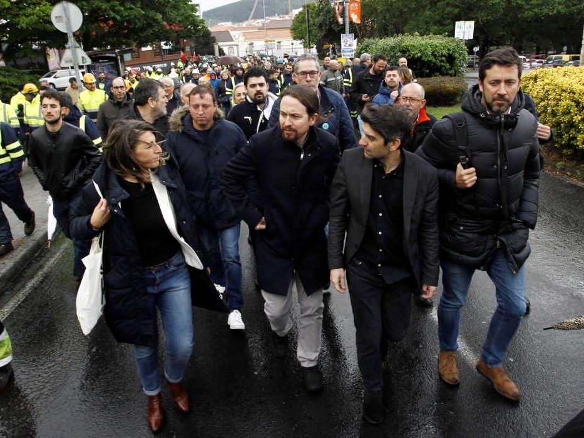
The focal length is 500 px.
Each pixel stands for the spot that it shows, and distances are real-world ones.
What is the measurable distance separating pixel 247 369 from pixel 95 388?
1.15 m

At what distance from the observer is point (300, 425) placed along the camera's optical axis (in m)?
3.24

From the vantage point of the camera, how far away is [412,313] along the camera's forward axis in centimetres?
455

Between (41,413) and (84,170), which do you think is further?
(84,170)

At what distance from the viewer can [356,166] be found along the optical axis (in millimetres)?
3037

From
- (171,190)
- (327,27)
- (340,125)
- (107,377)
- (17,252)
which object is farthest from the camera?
(327,27)

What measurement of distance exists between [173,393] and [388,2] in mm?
57241

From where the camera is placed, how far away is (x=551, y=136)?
12.1 feet

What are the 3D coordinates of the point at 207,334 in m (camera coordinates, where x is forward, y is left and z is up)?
(4.44, 0.76, -1.03)

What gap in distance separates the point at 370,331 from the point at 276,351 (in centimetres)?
115

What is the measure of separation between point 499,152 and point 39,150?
4.23m

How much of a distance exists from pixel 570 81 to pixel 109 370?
8658 mm

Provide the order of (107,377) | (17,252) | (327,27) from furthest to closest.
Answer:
(327,27) → (17,252) → (107,377)

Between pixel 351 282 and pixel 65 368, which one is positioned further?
pixel 65 368

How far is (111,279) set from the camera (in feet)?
9.84

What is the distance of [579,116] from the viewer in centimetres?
808

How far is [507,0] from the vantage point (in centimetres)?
5269

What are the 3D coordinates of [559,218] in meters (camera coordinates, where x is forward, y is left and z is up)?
(6.71, -3.62, 0.00)

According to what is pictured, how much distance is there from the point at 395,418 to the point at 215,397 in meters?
1.26

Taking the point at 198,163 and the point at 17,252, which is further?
the point at 17,252

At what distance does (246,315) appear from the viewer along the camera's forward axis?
4.73 metres

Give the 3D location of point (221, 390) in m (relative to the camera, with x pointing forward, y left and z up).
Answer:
(3.64, 0.52, -1.26)

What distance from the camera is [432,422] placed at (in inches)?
125
